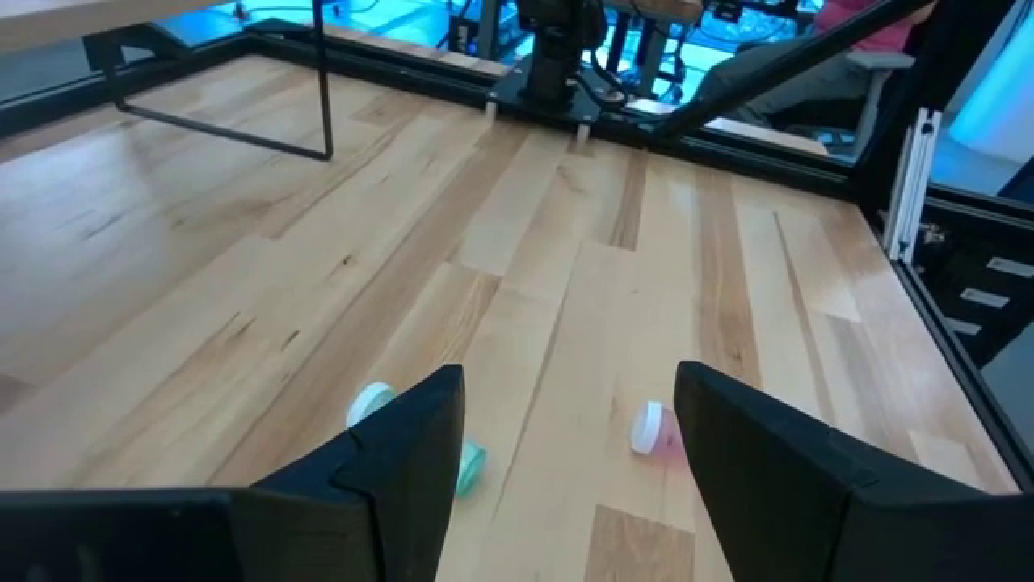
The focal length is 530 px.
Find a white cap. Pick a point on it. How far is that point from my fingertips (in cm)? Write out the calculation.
Where the fingertips would meet: at (570, 387), depth ≈ 11.0 cm
White cap: at (651, 413), depth ≈ 26.1 cm
Ahead = object depth − fingertip depth = 26.1 − 11.0 = 15.1 cm
Right of the fingertips ≈ 5.5 cm
Down from the fingertips ≈ 3.9 cm
Straight-line distance = √(ahead² + right² + down²) = √(15.1² + 5.5² + 3.9²) = 16.5 cm
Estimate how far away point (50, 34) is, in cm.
21.4
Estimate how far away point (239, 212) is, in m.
0.374
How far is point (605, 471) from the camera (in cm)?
25.7
